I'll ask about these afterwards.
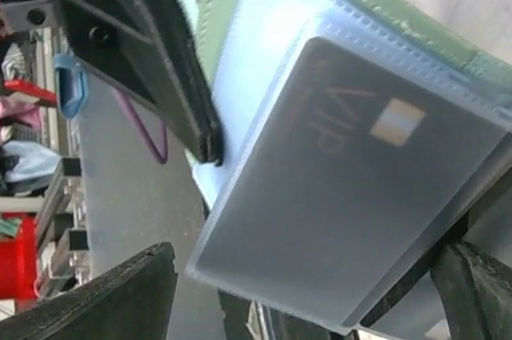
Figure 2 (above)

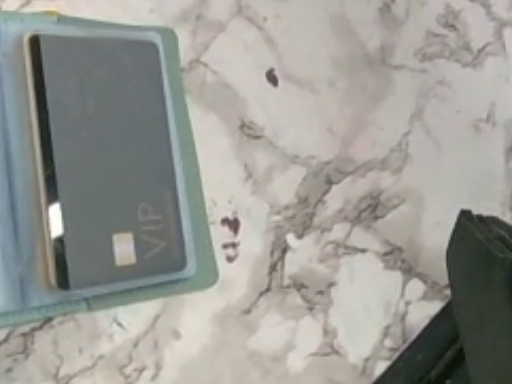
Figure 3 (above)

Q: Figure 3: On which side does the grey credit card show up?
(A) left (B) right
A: (A)
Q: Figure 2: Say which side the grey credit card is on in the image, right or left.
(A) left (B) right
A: (B)
